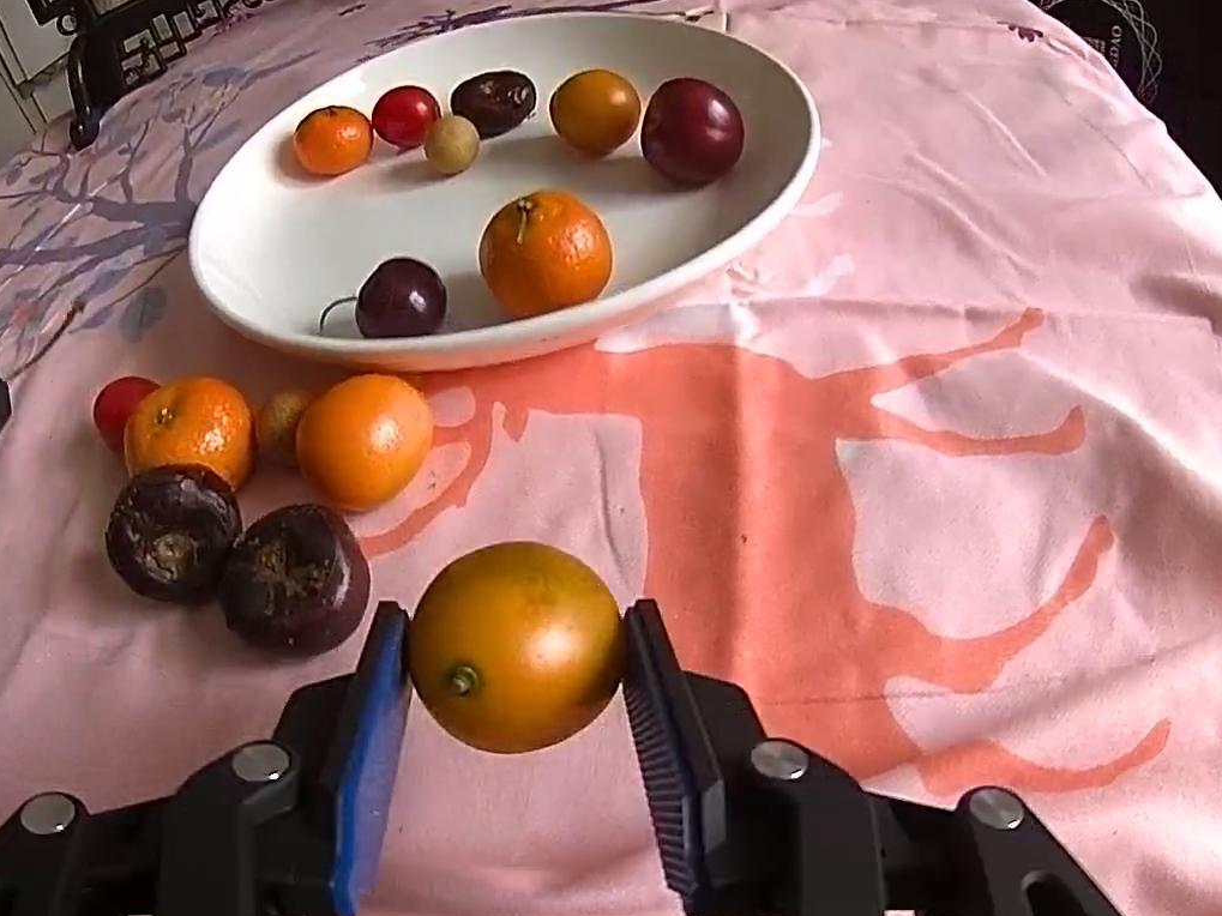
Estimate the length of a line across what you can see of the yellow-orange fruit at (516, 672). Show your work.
Physical size ≈ 3.4 cm
Opposite edges: (516, 541), (516, 753)
Size in pixels = 753 − 541 = 212 px
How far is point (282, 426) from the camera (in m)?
0.214
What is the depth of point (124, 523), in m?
0.184
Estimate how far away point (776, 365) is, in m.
0.212
